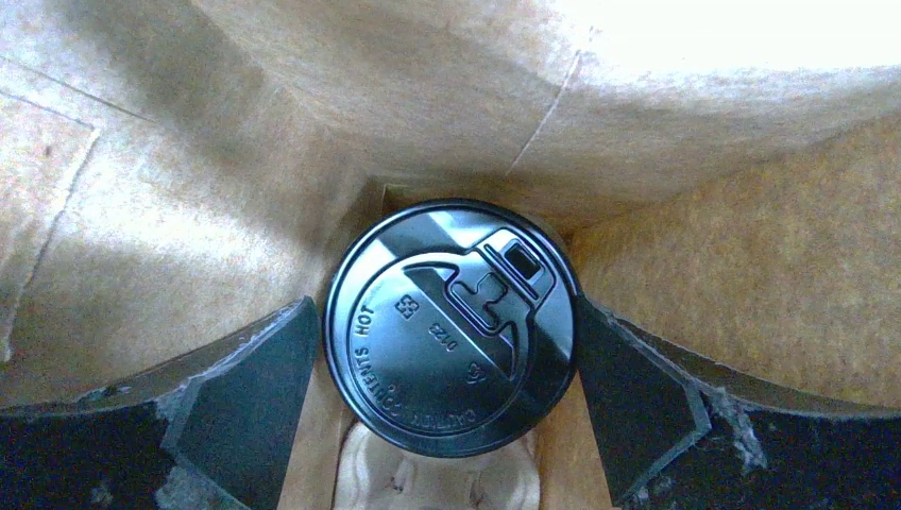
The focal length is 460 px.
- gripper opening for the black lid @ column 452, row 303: 7.5 centimetres
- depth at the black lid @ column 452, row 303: 13.7 centimetres
